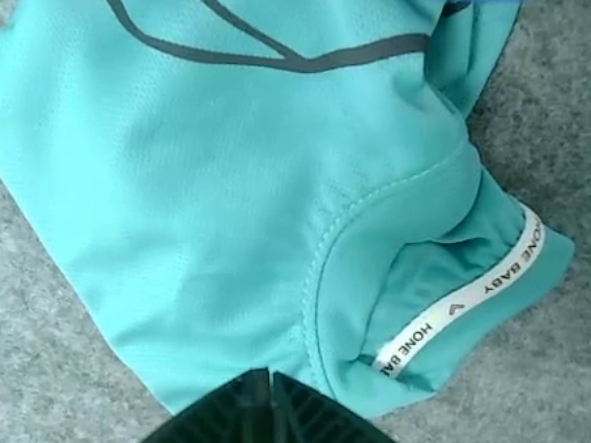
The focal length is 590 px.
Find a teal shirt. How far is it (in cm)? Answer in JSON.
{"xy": [190, 180], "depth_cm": 15.8}
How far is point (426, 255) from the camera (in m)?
0.18
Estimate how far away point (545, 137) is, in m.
0.19
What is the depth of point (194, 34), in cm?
14.2
